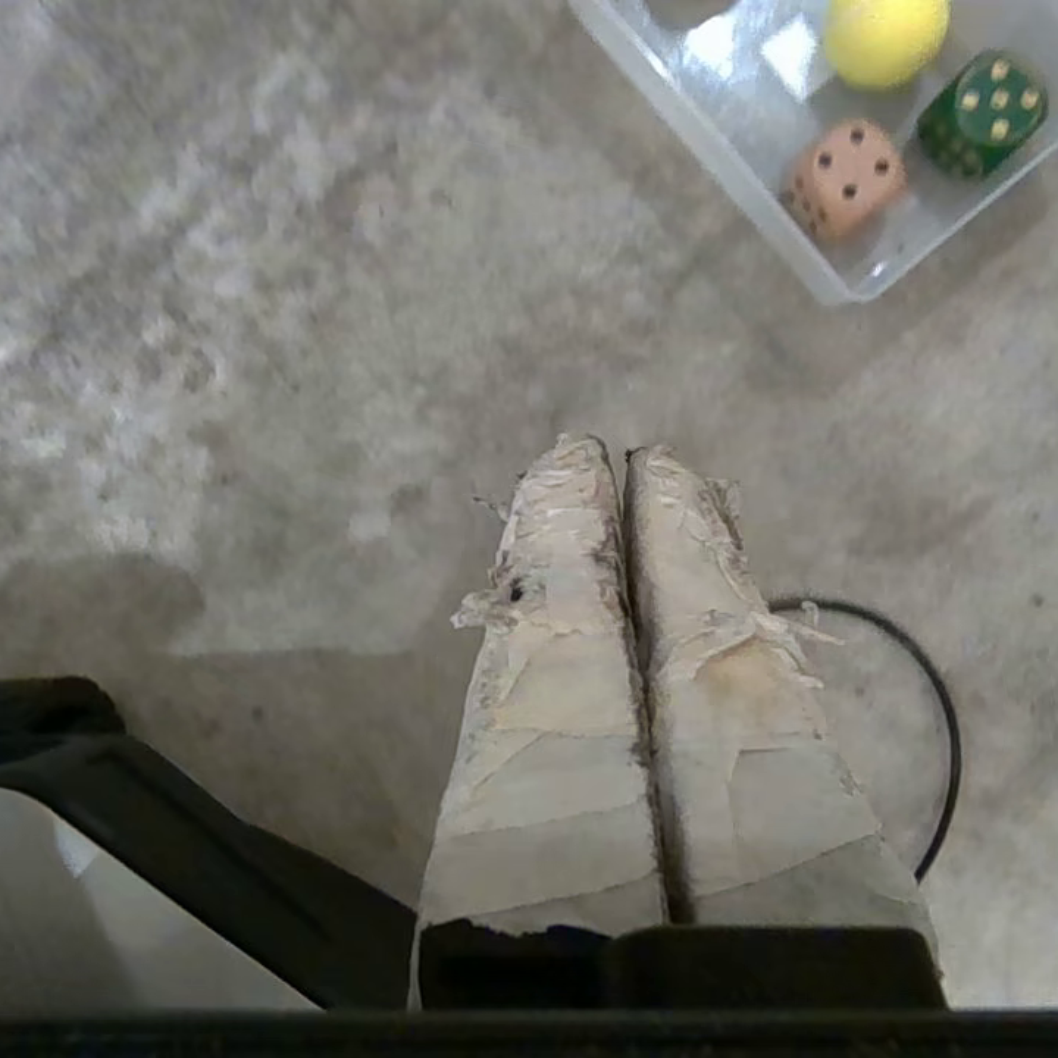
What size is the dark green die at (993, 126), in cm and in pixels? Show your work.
Real span ≈ 5.1 cm
Endpoints: (948, 85), (1018, 149)
Apparent span = √((1018 − 948)² + (149 − 85)²) = 95 px
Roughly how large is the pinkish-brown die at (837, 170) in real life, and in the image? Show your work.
Real span ≈ 5.0 cm
Endpoints: (816, 141), (871, 216)
Apparent span = √((871 − 816)² + (216 − 141)²) = 93 px
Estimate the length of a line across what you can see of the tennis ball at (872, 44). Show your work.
Real span ≈ 6.2 cm
Endpoints: (823, 44), (941, 44)
Apparent span = 941 − 823 = 118 px
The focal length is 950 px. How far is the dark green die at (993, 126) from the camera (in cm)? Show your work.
Depth = focal length × real span ÷ apparent span = 950 × 5.1 ÷ 95 = 51.0 cm
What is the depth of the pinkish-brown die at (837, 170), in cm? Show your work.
Depth = focal length × real span ÷ apparent span = 950 × 5.0 ÷ 93 = 51.1 cm
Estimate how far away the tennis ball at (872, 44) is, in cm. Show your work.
Depth = focal length × real span ÷ apparent span = 950 × 6.2 ÷ 118 = 49.9 cm
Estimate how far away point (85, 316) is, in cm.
59.5
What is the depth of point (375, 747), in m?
0.595
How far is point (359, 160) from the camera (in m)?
0.580
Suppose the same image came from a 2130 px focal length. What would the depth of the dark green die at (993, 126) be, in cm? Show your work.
Depth = focal length × real span ÷ apparent span = 2130 × 5.1 ÷ 95 = 114.3 cm
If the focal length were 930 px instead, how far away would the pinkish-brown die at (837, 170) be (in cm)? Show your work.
Depth = focal length × real span ÷ apparent span = 930 × 5.0 ÷ 93 = 50.0 cm
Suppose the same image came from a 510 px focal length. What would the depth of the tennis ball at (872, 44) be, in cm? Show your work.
Depth = focal length × real span ÷ apparent span = 510 × 6.2 ÷ 118 = 26.8 cm
